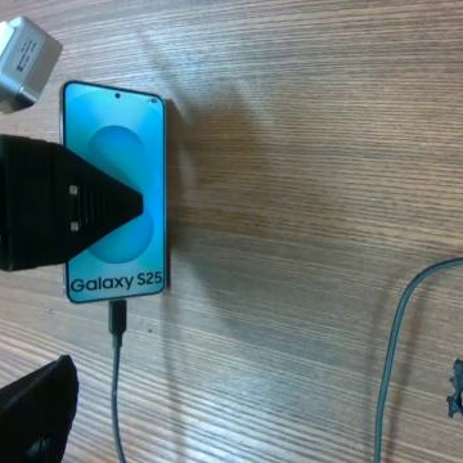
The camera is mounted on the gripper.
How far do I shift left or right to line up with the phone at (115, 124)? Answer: 106 mm left
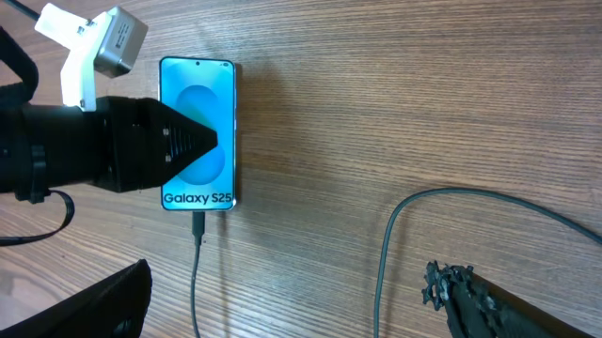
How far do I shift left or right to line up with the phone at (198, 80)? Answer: 91 mm left
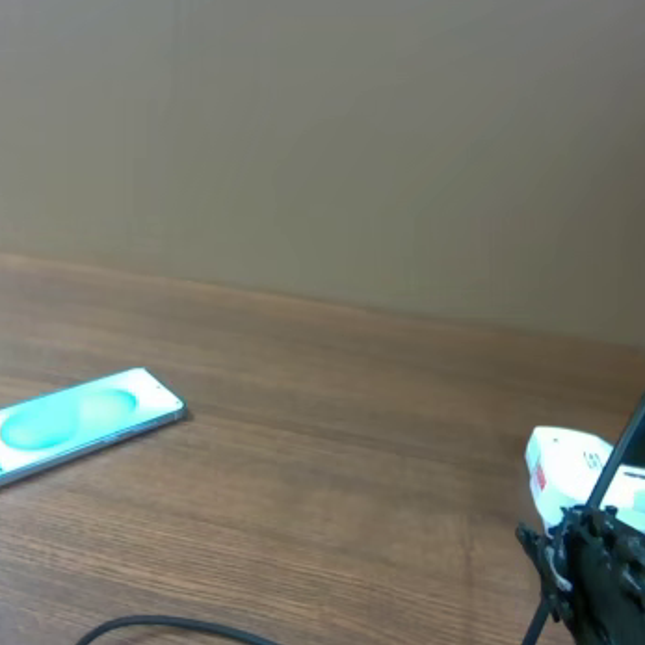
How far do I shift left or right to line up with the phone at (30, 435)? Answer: 156 mm left
